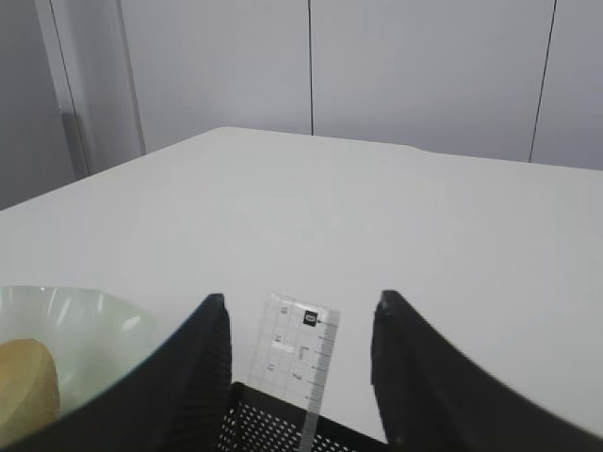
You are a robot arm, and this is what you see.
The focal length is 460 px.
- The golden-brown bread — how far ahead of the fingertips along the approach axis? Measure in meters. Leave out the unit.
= 0.102
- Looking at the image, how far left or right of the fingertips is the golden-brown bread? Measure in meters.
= left by 0.148
